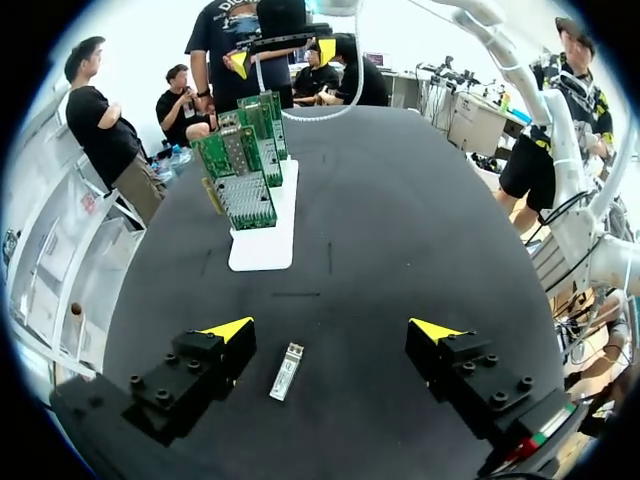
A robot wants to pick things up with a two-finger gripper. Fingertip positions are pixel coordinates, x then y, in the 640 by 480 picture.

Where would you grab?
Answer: [[268, 406], [307, 337]]

